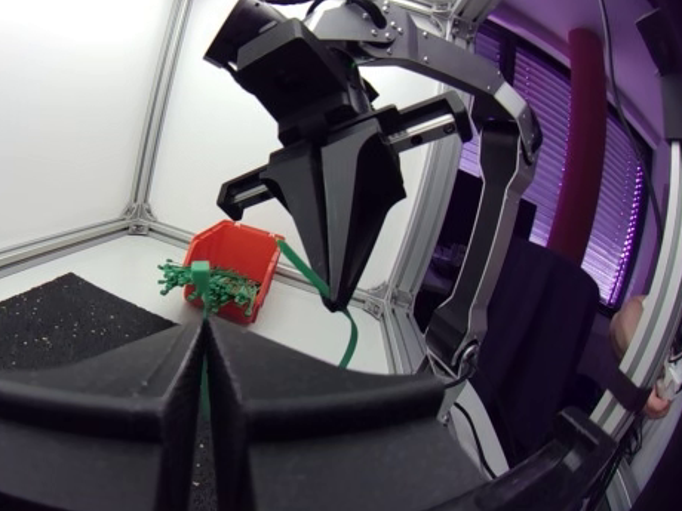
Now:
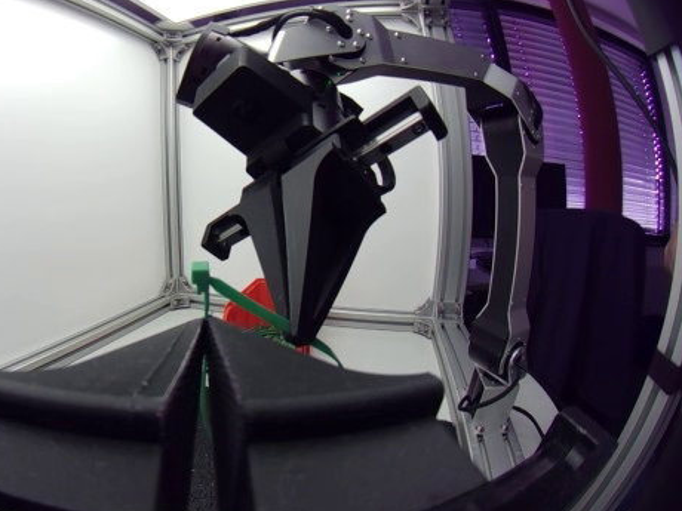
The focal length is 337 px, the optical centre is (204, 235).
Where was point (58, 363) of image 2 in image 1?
[4, 273]
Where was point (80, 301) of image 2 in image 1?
[41, 209]
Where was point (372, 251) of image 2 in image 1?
hidden
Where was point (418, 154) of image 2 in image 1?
hidden
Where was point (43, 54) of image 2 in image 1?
out of view
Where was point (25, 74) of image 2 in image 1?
out of view
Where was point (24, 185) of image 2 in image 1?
[12, 77]
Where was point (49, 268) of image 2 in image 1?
[17, 169]
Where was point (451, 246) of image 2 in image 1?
[417, 239]
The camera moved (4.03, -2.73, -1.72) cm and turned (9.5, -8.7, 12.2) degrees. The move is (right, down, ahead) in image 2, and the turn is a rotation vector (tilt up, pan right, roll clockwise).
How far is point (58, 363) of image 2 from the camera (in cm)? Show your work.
Same point in image 1: (4, 273)
Lens distortion: too large to triangulate
Estimated depth ≈ 57.5 cm
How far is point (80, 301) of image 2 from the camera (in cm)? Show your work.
Same point in image 1: (41, 209)
Lens distortion: too large to triangulate
Estimated depth ≈ 68.7 cm
